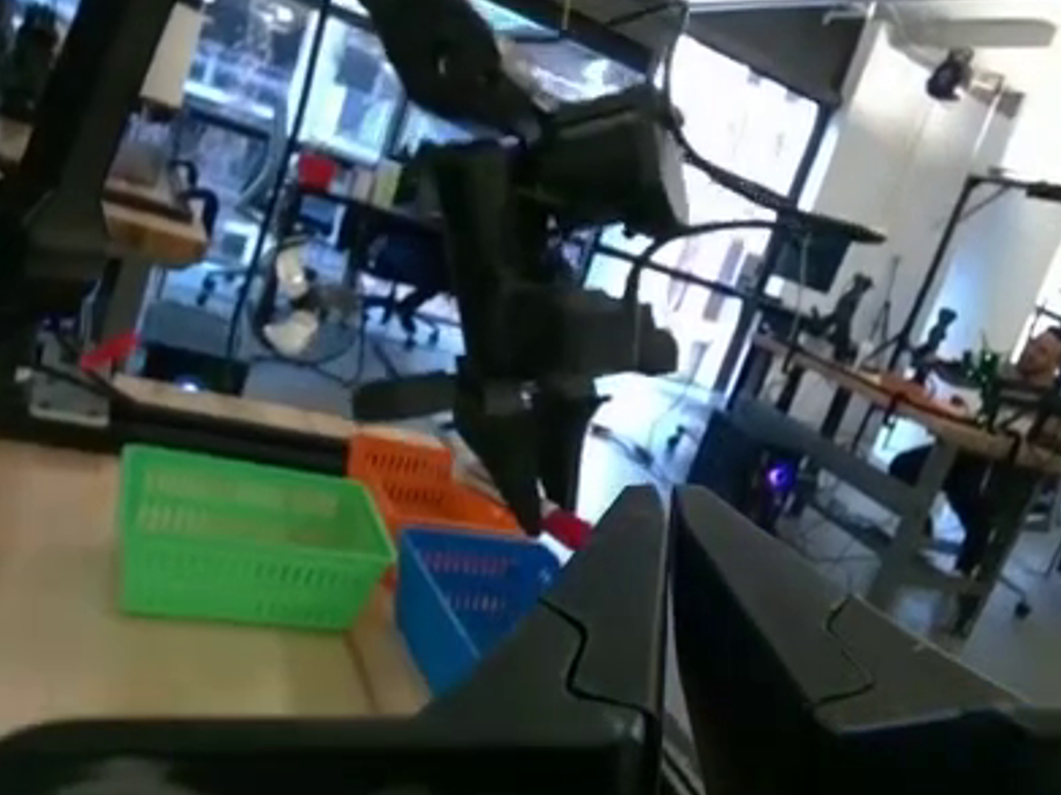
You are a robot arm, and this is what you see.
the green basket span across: 15.1 centimeters.
